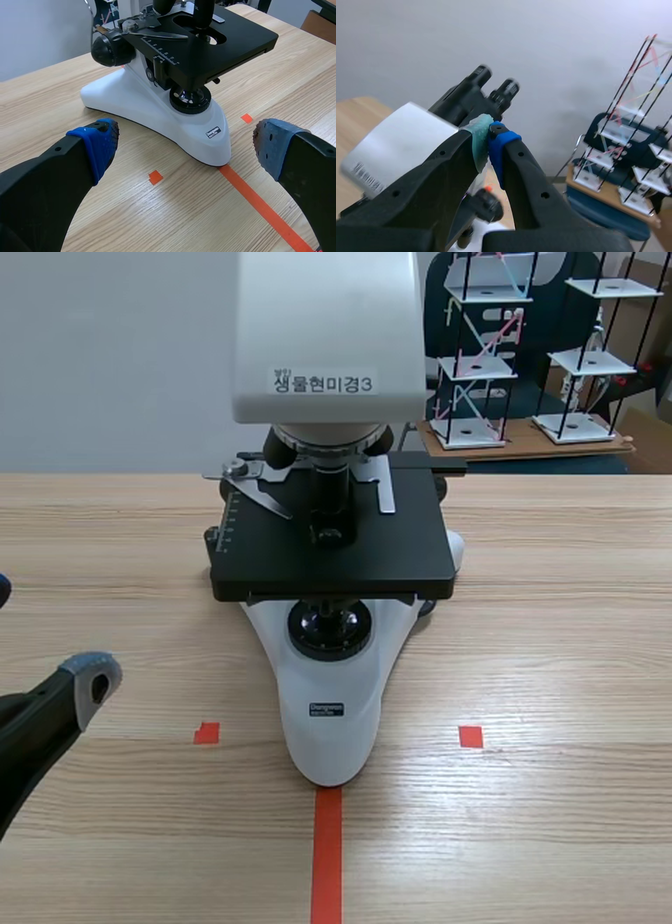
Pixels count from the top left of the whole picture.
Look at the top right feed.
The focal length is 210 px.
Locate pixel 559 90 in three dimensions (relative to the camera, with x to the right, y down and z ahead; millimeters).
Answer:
(324, -218, 1283)

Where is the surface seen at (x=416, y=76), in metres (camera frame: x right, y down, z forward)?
(-0.489, -0.260, 1.094)

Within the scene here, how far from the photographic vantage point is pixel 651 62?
117.2 cm

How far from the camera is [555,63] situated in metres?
1.184

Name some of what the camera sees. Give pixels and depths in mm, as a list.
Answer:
- twin eyepiece (505,91): 311 mm

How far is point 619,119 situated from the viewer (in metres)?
1.103

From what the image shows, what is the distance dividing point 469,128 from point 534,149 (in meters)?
1.446

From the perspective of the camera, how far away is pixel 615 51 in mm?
1193

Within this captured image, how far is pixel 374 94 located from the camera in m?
1.111

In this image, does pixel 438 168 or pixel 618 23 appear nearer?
pixel 438 168

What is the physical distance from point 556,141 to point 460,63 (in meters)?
0.868

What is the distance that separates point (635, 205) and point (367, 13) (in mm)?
1654

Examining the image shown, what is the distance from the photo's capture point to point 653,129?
1.138m

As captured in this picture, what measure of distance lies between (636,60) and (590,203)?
832 mm

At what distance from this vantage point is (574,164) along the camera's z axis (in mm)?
1314

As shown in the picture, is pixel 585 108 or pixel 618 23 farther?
pixel 585 108

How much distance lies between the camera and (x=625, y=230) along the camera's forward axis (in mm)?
992
